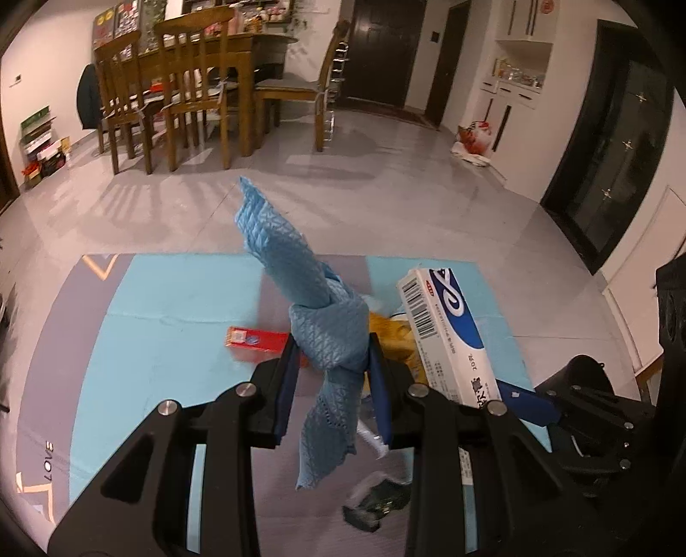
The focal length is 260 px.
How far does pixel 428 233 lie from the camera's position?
1098mm

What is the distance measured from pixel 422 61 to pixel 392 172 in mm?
3339

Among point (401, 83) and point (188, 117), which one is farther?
point (401, 83)

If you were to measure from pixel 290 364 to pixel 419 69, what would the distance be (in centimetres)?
473.9

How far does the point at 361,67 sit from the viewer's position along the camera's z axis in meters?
3.160

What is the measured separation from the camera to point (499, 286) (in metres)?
0.937

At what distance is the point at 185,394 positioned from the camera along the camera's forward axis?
9.79 inches

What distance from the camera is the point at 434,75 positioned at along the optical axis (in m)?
3.133

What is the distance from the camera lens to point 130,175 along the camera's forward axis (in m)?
1.201

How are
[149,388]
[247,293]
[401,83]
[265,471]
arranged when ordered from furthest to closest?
1. [401,83]
2. [247,293]
3. [149,388]
4. [265,471]

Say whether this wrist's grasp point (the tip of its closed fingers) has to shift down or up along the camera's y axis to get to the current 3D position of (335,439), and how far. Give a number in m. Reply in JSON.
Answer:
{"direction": "down", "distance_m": 0.039}

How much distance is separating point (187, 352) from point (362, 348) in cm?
27.1

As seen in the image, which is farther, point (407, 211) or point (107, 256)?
point (407, 211)

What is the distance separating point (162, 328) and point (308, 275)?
305mm

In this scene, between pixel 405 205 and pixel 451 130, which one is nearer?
pixel 405 205

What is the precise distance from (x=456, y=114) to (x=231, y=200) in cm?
294.7

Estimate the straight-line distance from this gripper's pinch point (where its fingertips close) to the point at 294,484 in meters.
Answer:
0.196

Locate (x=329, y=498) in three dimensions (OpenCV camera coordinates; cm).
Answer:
(-0.4, 22.6, 19.8)

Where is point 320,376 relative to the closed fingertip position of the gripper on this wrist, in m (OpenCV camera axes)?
(-0.016, 0.082, 0.165)

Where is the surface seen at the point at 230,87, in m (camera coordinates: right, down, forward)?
(-0.536, -0.990, 1.039)

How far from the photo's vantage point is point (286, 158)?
1.453 m

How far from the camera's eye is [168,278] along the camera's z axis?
0.354 metres

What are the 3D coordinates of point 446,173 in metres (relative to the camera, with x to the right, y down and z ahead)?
(0.817, -0.749, 1.693)

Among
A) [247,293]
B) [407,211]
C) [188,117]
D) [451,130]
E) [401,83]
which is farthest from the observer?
[401,83]

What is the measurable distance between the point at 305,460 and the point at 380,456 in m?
0.187

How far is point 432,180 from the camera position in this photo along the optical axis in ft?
5.055

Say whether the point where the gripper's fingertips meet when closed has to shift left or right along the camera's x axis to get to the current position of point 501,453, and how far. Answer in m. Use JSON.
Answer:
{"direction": "right", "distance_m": 0.043}
